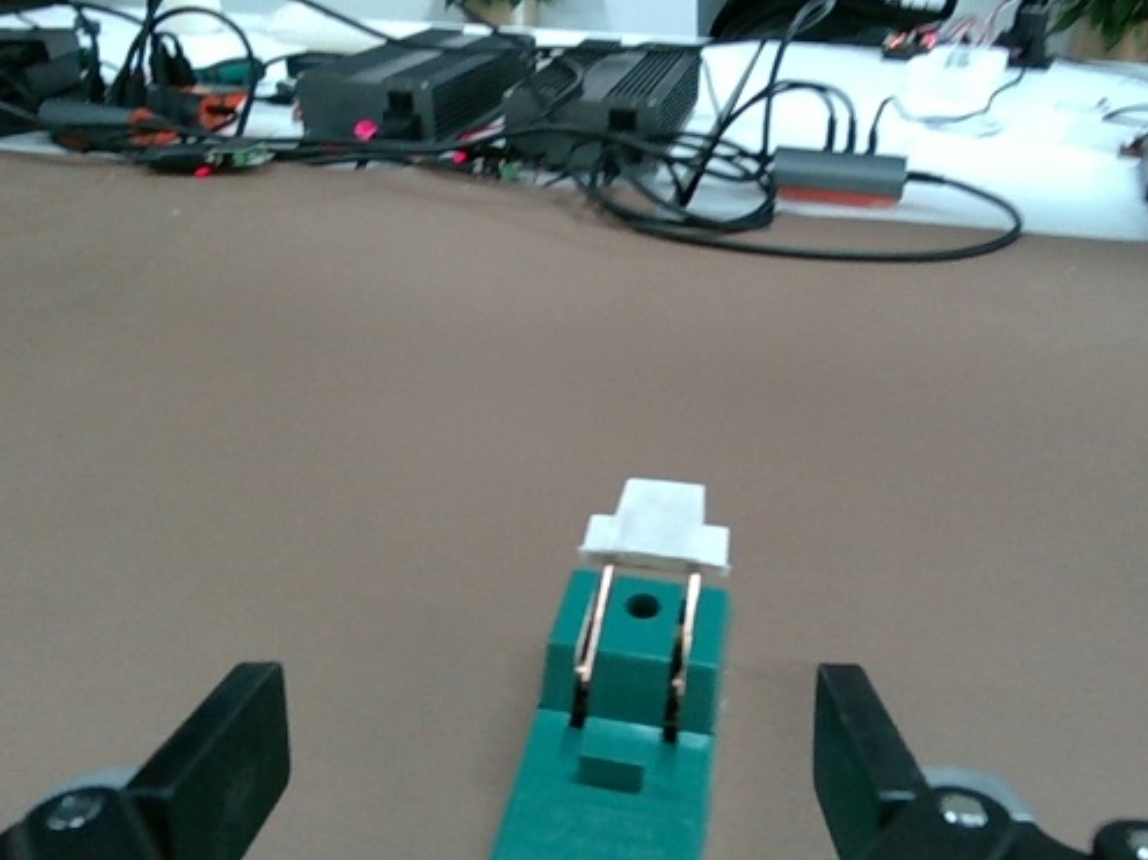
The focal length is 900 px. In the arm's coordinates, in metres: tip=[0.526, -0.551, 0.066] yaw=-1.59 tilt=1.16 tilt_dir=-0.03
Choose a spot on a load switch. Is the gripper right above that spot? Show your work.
Load switch: pixel (625, 749)
Going straight down, the gripper lands at: (571, 857)
Error right in the picture ≈ 0.011 m
Error up in the picture ≈ 0.021 m
Picture right, in the arm's axes = (cos(yaw), sin(yaw)) = (cos(-1.59), sin(-1.59)) = (-0.019, -1.000)
Picture up, in the arm's axes = (-sin(yaw), cos(yaw)) = (1.000, -0.019)
Move = error right × picture right + error up × picture up = 0.011 × (-0.019, -1.000) + 0.021 × (1.000, -0.019) = (0.021, -0.011) m
Target = tip + move = (0.526, -0.551) + (0.021, -0.011) = (0.547, -0.562) m
Distance to move = √(0.021² + (-0.011)²) = 0.024 m
Lined up (within 0.02 m)? 0.024 ≥ 0.02, so no
